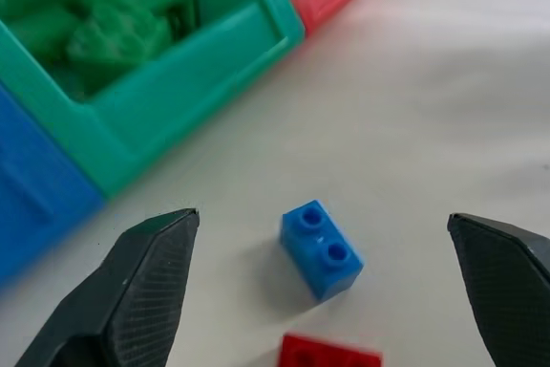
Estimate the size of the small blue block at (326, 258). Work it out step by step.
True span ~ 3.6 cm
Edge pixels: (295, 209), (345, 289)
Apparent span = sqrt((345 - 295)**2 + (289 - 209)**2) = 94 px
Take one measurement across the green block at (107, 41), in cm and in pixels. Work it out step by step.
True span ~ 4.3 cm
Edge pixels: (70, 63), (153, 16)
Apparent span = sqrt((153 - 70)**2 + (63 - 16)**2) = 95 px
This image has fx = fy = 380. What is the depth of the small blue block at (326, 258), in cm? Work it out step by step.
Distance = focal length * true span / apparent span = 380 * 3.6 / 94 = 14.6 cm
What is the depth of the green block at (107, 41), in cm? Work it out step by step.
Distance = focal length * true span / apparent span = 380 * 4.3 / 95 = 17.2 cm
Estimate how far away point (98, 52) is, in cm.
16.1
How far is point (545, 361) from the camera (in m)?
0.065
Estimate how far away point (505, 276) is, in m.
0.077
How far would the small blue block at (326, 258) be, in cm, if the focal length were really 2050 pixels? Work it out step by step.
Distance = focal length * true span / apparent span = 2050 * 3.6 / 94 = 78.5 cm
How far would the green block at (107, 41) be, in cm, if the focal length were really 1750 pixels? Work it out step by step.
Distance = focal length * true span / apparent span = 1750 * 4.3 / 95 = 79.2 cm
